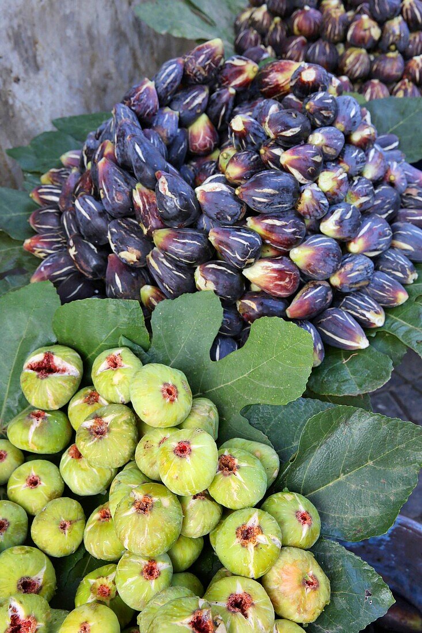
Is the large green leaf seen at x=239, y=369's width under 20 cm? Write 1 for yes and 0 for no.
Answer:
1
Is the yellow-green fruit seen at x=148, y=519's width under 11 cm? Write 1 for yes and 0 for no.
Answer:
1
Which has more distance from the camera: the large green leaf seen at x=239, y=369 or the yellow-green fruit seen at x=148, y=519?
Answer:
the large green leaf
